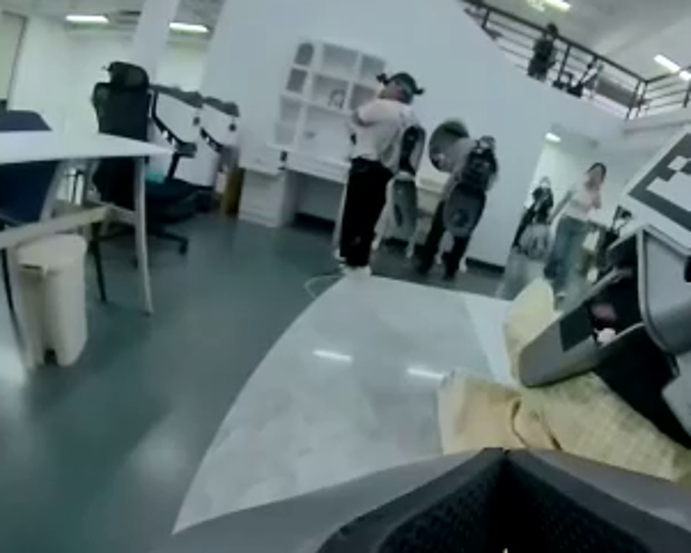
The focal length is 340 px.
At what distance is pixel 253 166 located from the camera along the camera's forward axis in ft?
10.812

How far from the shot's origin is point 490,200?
3622 mm

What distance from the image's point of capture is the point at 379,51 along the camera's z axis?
3.353m

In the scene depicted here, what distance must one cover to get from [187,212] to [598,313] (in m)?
3.449

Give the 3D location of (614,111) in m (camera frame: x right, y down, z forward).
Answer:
(4.234, -2.949, 4.306)

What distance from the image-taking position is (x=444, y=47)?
3237 millimetres

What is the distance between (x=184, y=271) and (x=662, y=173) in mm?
2443

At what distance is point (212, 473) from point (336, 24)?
415.2cm

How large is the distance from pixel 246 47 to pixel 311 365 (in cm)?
425.0

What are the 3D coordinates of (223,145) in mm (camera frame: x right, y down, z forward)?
(-1238, -1241, 3516)

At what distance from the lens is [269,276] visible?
2.479 meters

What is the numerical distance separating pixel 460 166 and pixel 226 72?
2.802m

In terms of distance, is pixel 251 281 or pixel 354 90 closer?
pixel 251 281

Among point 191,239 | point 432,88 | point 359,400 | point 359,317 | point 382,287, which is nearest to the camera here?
point 359,400

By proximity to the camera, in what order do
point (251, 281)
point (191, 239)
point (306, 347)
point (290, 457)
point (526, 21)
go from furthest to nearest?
point (526, 21) > point (191, 239) > point (251, 281) > point (306, 347) > point (290, 457)

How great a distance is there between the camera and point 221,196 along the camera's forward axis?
3574mm

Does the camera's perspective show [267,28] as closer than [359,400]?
No

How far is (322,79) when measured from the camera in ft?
11.445

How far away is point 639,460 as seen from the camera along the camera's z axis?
0.120 metres

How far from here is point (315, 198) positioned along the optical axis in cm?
400.7

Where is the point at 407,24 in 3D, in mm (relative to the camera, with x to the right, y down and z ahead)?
(436, -2648, 3230)

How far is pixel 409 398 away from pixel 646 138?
559.5 cm

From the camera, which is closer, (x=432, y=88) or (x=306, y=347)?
(x=306, y=347)
